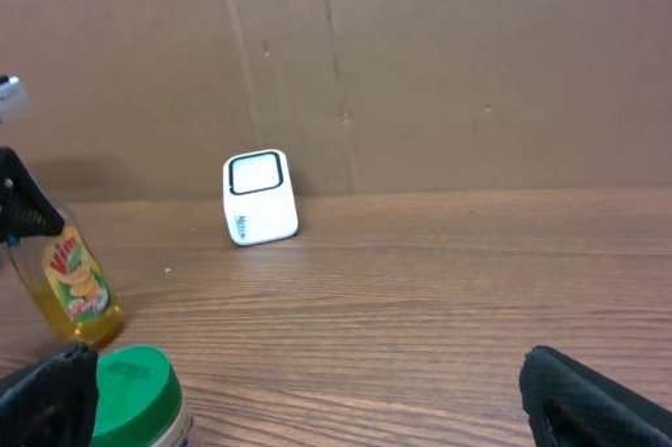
the green-lidded jar @ (145,418) left/right of gripper ... Left.
the green-lidded jar @ (145,418) depth along approach from the gripper tips ... 8.5 centimeters.
